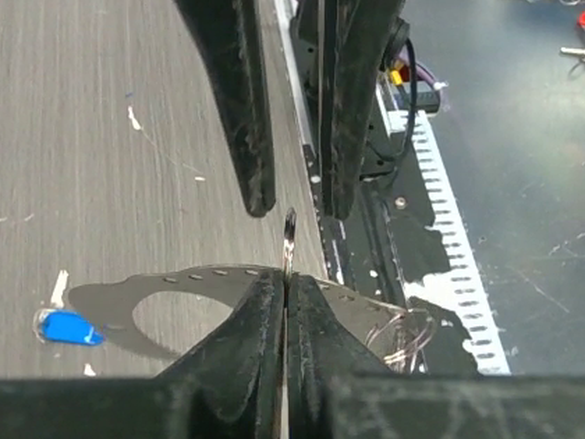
I'm trying to figure out if the point at 297,336 or the point at 421,344 is closer to the camera. Which?
A) the point at 421,344 B) the point at 297,336
B
What is the distance between the camera and the point at 524,280?
A) 9.4 inches B) 4.4 inches C) 43.6 inches D) 20.2 inches
D
Guess how far the point at 492,229 is from the lens.
A) 21.1 inches B) 40.4 inches
A
What distance is the point at 286,177 from the camera at?
A) 9.8 inches B) 21.3 inches
B
